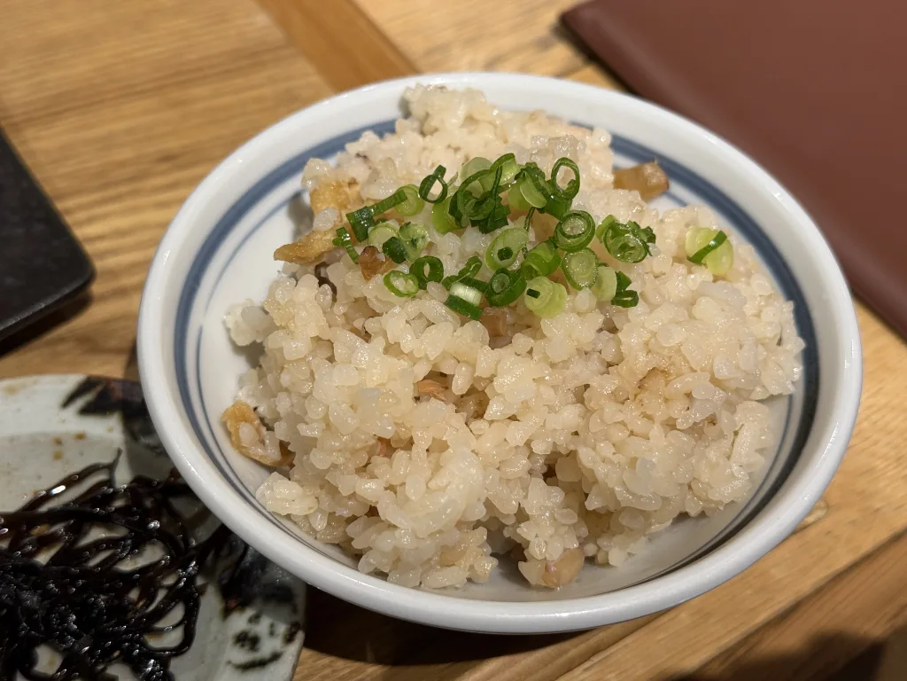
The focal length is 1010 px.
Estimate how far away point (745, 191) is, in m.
0.196
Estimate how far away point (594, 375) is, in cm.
17.1
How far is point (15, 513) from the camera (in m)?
0.195
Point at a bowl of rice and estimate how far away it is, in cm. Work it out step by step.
Position in the image: (497, 351)
Edge pixels: (143, 318), (856, 389)
Size in the image = √((856 − 143)² + (389 − 318)²) = 717 px
Actual size ≈ 12.2 cm
Distance from the camera = focal length × actual size / size in the image = 1010 × 12.2 / 717 = 17.2 cm
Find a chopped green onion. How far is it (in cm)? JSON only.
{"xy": [626, 239], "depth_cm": 17.4}
